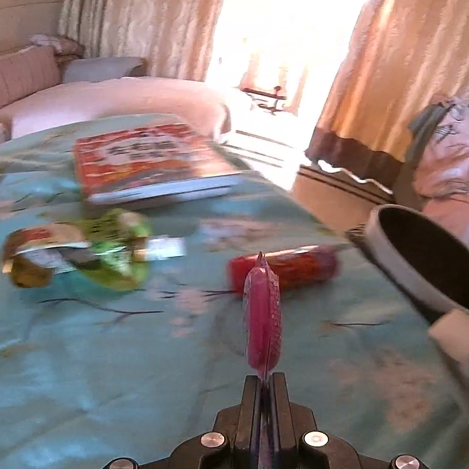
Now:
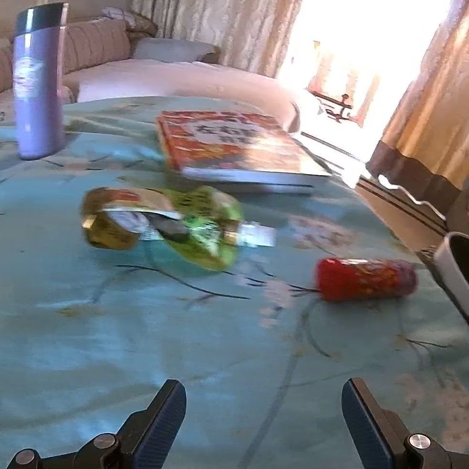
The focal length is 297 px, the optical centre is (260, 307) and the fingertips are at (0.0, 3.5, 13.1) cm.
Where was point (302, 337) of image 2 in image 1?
[217, 341]
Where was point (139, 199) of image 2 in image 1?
[50, 236]
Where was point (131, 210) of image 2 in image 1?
[43, 248]
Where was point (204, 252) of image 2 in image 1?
[116, 274]
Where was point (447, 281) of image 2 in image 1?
[379, 256]
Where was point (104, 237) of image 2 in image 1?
[24, 278]
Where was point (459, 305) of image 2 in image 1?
[394, 278]
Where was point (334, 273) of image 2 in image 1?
[243, 271]
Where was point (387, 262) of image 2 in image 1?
[303, 250]
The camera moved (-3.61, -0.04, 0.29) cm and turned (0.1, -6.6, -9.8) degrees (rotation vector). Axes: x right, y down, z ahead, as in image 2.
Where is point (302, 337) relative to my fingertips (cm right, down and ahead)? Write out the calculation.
In image 1: (217, 341)
Lens distortion: small
Corrected for the turn = (217, 341) rotated by (-0.1, 6.6, 9.8) degrees = (246, 336)
Parallax in x = 246 - 302 = -56 px
Pixels from centre = 246 - 260 = -14 px
Depth = (focal length * move right - pixels from centre * move ahead) / parallax = (297 * (-3.61) - (-14) * 0.29) / (-56) = (-1072.17 - (-4.06)) / (-56) = -1068.11 / (-56) = 19.1 cm
Right of the camera = (x - centre x) * depth / focal length = (302 - 260) * 19.1 / 297 = 2.7 cm
Down from the camera = (y - centre y) * depth / focal length = (337 - 307) * 19.1 / 297 = 1.9 cm
Offset = (right, down, depth) - fingertips = (2.7, 1.9, 19.1) - (0.0, 3.5, 13.1) = (2.7, -1.6, 6.0) cm
Between the fingers? no
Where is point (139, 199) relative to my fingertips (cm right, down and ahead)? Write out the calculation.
In image 1: (50, 236)
Lens distortion: too large to triangulate
Depth by eye: about 18.3 cm
Right of the camera: about -8.4 cm
Down from the camera: about -7.4 cm
Offset = (right, down, depth) - fingertips = (-8.4, -7.4, 18.3) - (0.0, 3.5, 13.1) = (-8.4, -10.9, 5.2) cm
Between the fingers? no
